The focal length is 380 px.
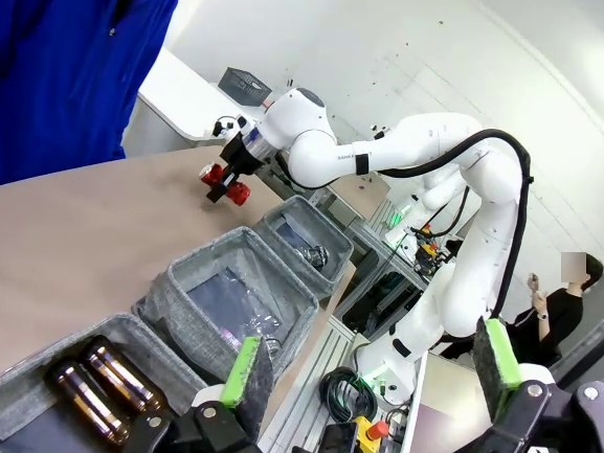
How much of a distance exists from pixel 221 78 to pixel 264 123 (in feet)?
6.077

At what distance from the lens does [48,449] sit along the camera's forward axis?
0.963ft

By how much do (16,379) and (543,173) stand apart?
339.6 cm

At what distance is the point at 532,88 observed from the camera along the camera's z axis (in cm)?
254.8

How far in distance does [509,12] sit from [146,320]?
130.74 inches

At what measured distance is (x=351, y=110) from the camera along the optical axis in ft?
10.140

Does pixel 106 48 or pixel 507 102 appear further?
pixel 507 102

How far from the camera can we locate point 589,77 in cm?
232.4

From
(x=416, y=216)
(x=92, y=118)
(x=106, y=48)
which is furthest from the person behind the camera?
(x=416, y=216)

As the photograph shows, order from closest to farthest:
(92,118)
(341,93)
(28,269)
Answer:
(28,269), (92,118), (341,93)

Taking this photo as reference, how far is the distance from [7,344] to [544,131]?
3.390 meters

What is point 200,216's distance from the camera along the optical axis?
838mm

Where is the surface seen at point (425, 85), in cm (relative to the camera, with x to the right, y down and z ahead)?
(100.4, -115.5, 284.2)

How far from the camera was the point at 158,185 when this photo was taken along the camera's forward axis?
814 mm

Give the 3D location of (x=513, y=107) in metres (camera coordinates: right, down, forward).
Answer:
(1.711, -0.976, 2.649)

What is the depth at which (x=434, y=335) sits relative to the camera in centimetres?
89.8

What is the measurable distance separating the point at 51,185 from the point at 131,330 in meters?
0.353

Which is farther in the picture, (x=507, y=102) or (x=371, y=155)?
(x=507, y=102)

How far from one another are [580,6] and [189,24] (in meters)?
3.072

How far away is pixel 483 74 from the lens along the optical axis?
266.4 centimetres

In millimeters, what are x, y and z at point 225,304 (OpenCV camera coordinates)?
(-138, 141, 665)

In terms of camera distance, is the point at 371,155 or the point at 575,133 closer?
the point at 371,155

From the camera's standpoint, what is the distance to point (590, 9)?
2.143 metres
